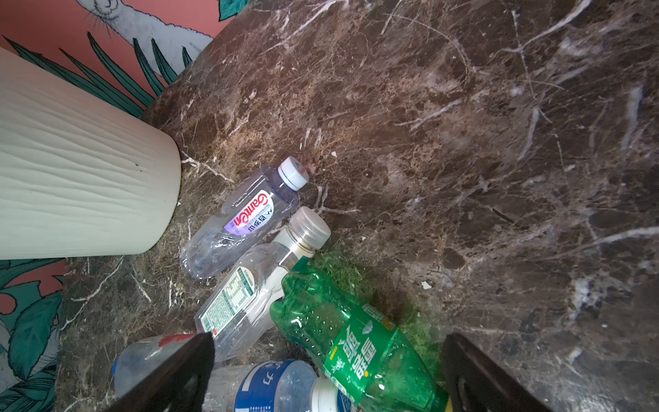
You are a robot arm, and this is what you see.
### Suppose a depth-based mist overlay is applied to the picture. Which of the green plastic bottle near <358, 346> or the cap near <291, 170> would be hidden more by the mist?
the cap

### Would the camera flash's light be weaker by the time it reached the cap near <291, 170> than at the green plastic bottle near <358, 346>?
yes

